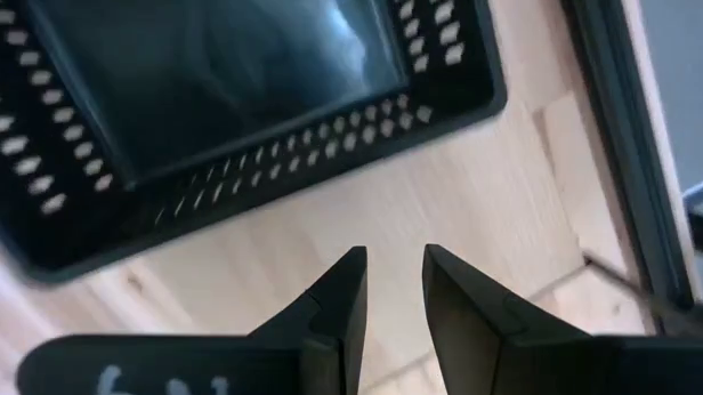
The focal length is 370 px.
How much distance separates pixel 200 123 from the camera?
8.00 inches

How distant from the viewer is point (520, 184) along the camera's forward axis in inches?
9.54

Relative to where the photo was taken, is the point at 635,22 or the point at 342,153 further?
the point at 635,22

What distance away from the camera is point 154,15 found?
0.610 ft

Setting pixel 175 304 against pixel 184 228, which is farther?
pixel 175 304

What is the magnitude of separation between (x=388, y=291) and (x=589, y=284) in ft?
0.519

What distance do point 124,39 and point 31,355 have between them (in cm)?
19.9

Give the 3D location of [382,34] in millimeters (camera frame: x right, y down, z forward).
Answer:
(18, -91, 204)

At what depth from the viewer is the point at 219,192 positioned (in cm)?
18.0

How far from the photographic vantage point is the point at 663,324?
0.941ft

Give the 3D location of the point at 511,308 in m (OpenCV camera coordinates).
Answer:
(0.029, 0.020, 0.066)

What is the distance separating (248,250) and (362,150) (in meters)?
0.105

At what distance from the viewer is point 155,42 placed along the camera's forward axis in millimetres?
189

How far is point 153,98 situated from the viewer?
0.197 meters

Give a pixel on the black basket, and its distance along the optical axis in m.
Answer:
(219, 83), 0.199 m

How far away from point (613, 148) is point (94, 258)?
0.991 feet

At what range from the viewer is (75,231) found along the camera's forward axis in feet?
0.597
